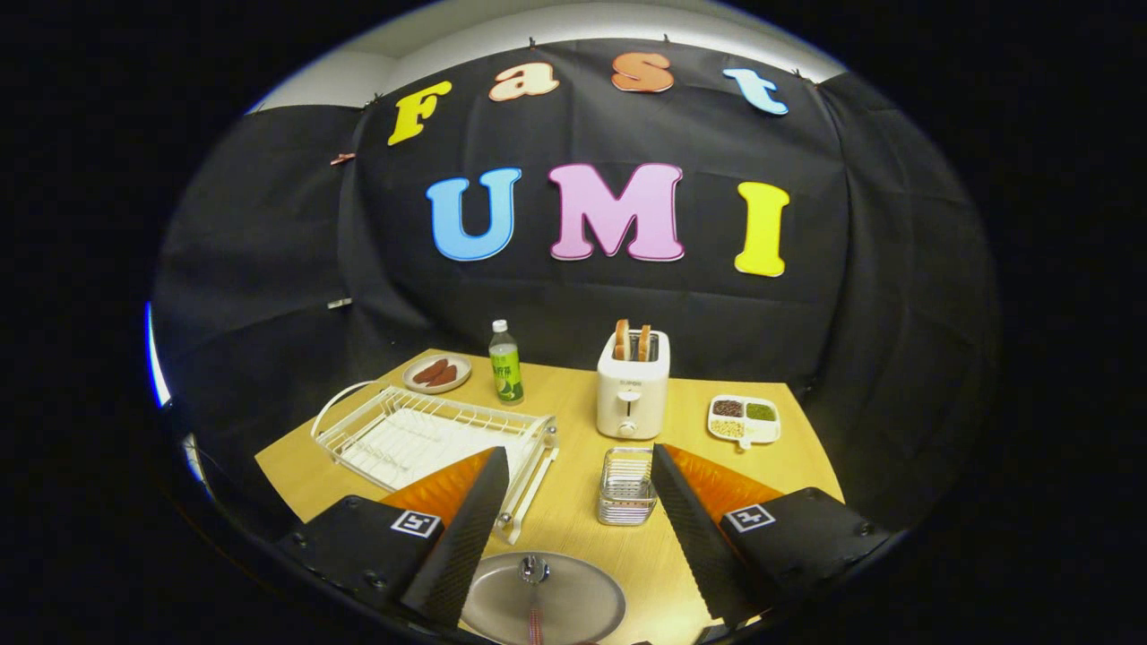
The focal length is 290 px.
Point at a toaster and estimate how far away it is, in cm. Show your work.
Position in the image: (631, 379)
Opposite edges: (598, 384), (667, 385)
Apparent span = sqrt((667 - 598)^2 + (385 - 384)^2) = 69 px
Actual span ≈ 11.1 cm
Distance from the camera = focal length * actual span / apparent span = 290 * 11.1 / 69 = 46.7 cm
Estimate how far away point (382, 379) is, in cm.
68.8
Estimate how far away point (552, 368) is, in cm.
79.8
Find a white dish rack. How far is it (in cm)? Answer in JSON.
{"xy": [412, 431], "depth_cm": 48.7}
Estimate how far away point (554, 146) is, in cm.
61.9
